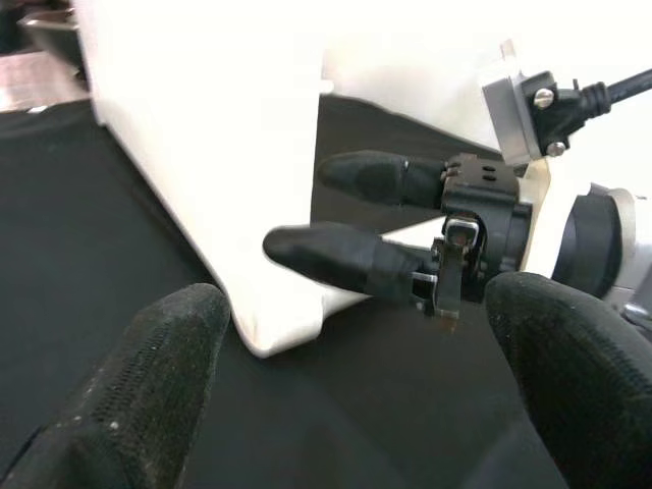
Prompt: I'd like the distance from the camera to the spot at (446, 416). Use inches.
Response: 11.6 inches

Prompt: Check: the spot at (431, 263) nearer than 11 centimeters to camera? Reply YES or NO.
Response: NO

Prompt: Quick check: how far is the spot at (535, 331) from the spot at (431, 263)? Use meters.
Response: 0.084 meters

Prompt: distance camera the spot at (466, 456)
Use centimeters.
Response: 27.0 centimeters

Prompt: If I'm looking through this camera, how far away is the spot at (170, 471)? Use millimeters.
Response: 67 millimeters

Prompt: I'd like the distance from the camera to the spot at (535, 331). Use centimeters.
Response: 8.2 centimeters

